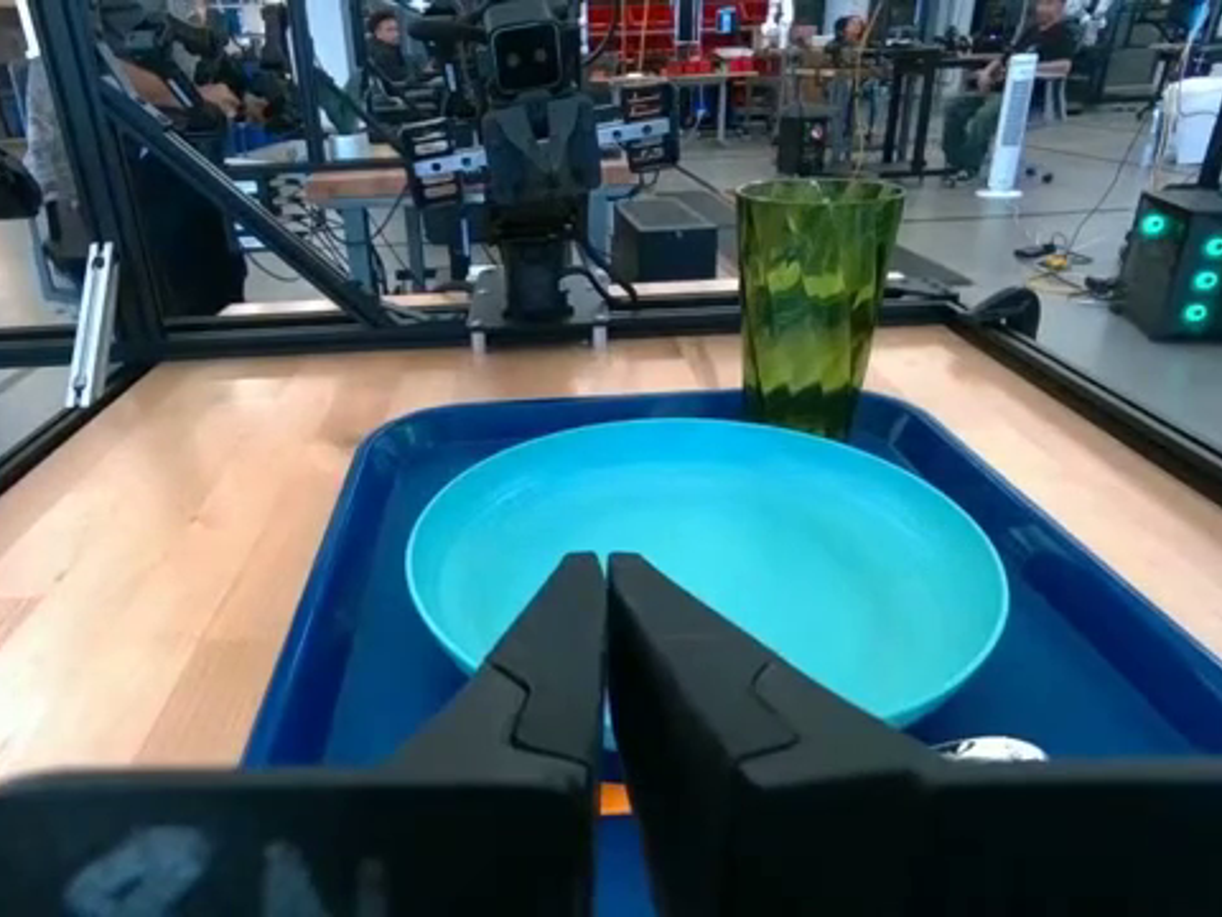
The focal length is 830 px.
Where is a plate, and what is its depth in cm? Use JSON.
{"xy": [810, 538], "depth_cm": 39.6}
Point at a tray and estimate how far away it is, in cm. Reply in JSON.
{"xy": [1101, 683], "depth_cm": 31.8}
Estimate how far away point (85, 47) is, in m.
0.651
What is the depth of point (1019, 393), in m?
0.590
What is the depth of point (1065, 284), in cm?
352.1
